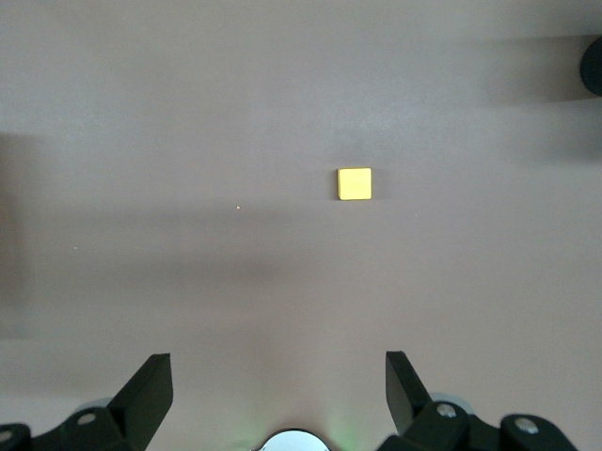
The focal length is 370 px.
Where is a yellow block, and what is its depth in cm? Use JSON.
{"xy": [354, 184], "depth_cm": 58.3}
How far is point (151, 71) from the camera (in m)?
0.606
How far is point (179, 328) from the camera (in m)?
0.693
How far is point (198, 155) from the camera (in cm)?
63.0
